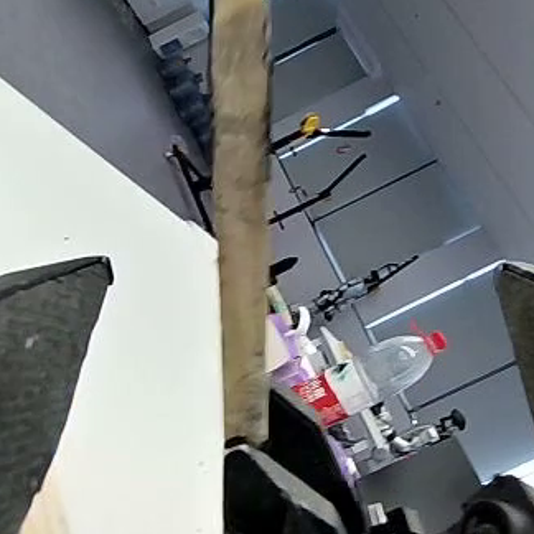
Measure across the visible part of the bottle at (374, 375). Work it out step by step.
Actual size ≈ 7.8 cm
Endpoints: (364, 354), (386, 398)
Size in the image = √((386 - 364)² + (398 - 354)²) = 49 px
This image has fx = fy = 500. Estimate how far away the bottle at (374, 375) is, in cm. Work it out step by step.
Distance from the camera = focal length · actual size / size in the image = 500 · 7.8 / 49 = 79.6 cm
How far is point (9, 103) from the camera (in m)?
0.473
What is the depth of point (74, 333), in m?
0.085
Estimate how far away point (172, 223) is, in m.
0.822
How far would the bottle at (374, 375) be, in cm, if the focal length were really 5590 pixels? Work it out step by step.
Distance from the camera = focal length · actual size / size in the image = 5590 · 7.8 / 49 = 889.8 cm
